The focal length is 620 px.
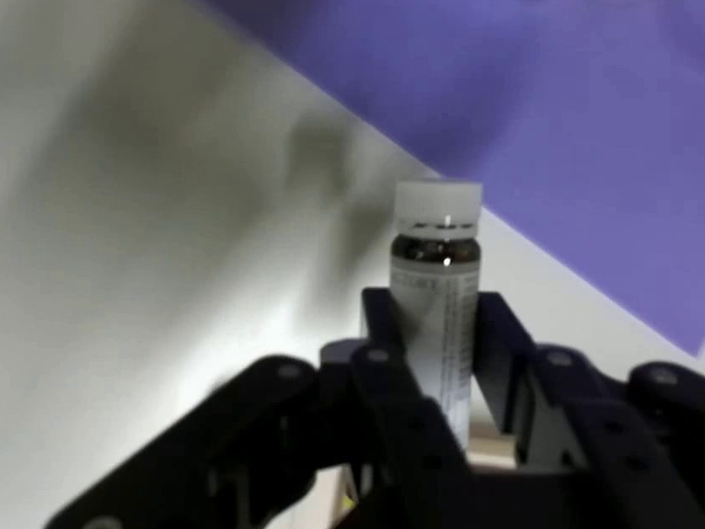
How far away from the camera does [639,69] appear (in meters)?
0.26

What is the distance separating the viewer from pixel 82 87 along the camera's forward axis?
0.21 meters

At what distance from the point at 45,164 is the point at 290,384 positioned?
15.0 cm

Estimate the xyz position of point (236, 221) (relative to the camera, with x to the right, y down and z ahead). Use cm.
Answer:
(-4.4, -1.6, 23.4)

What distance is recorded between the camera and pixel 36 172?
213 millimetres

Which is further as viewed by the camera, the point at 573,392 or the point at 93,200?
the point at 93,200

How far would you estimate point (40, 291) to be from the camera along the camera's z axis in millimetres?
220

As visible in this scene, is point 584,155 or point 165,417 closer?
point 165,417

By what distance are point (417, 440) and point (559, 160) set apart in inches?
7.78

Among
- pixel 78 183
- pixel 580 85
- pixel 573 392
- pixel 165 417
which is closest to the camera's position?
pixel 573 392

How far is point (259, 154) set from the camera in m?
0.23

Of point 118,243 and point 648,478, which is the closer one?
point 648,478

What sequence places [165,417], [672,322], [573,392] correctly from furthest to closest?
[672,322] > [165,417] > [573,392]

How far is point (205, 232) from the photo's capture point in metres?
0.23

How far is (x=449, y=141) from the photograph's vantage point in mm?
249

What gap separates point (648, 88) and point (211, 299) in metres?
0.20

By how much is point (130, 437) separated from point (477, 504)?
19.1cm

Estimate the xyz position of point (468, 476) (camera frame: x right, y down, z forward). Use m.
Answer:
(0.016, 0.029, 0.087)

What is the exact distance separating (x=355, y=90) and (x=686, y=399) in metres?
0.16

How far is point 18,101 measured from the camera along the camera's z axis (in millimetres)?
209

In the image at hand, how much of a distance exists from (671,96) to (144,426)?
0.844 feet

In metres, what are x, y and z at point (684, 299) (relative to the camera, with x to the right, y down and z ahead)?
(0.151, 0.016, 0.289)

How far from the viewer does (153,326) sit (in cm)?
23.2
